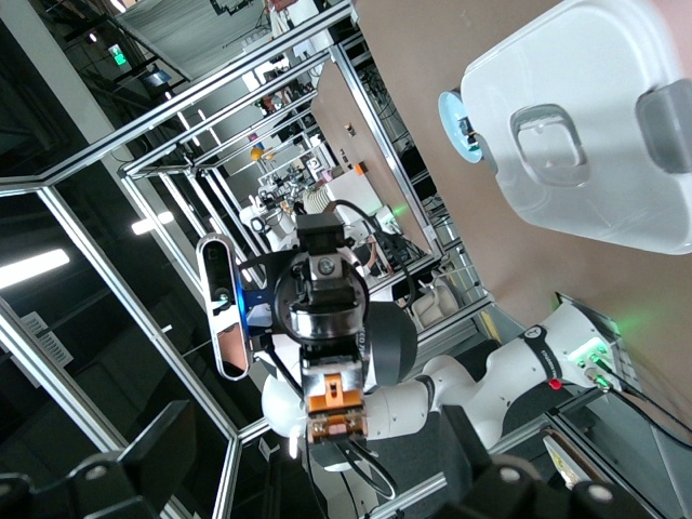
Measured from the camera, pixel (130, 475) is 4.4 in away.
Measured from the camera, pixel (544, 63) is 15.4 in away.
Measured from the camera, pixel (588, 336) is 35.8 in away.
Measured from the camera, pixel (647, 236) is 15.0 in away.
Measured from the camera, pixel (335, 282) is 12.6 in away.
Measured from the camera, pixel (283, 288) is 13.4 in away.
